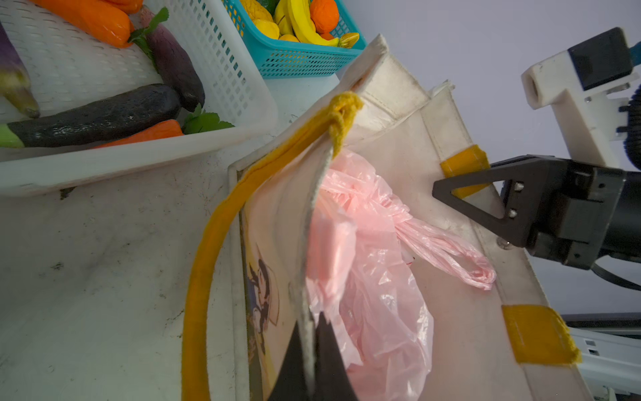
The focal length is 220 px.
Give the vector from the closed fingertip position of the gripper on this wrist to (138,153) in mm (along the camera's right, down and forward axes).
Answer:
(-128, -81, 70)

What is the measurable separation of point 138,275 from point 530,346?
0.353 m

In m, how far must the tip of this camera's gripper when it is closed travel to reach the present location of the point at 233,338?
0.201

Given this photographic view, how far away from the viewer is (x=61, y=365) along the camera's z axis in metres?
0.174

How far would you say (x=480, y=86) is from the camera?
1.604ft

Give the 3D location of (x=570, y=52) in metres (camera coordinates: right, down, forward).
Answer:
(0.173, -0.092, 0.152)

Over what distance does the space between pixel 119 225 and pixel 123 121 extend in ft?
0.321

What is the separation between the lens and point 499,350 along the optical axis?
19.3 cm

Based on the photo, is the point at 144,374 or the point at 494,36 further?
the point at 494,36

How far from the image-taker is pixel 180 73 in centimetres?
28.0

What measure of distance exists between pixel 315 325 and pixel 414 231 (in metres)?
0.167

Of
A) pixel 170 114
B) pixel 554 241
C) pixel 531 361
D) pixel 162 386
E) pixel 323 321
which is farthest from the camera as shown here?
pixel 170 114

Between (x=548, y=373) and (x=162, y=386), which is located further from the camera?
(x=162, y=386)

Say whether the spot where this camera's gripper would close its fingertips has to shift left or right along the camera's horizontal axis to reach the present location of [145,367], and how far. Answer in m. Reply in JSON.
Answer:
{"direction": "left", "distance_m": 0.150}

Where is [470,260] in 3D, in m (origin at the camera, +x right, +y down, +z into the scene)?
(0.143, 0.053, 0.205)

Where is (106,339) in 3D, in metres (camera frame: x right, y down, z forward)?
(-0.179, 0.114, 0.193)

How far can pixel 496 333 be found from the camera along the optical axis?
0.644 ft

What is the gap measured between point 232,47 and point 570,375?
429mm

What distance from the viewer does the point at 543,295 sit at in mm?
184

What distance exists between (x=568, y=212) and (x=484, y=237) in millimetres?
63

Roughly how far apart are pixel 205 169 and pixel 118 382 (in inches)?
8.32

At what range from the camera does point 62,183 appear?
13.7 cm

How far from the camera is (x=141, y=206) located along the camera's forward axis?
24.2 centimetres

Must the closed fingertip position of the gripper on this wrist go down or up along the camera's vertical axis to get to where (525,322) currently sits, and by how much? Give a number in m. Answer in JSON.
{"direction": "down", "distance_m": 0.046}

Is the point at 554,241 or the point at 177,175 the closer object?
the point at 554,241

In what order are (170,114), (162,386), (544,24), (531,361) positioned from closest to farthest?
(531,361) < (162,386) < (170,114) < (544,24)

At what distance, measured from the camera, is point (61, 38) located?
246 mm
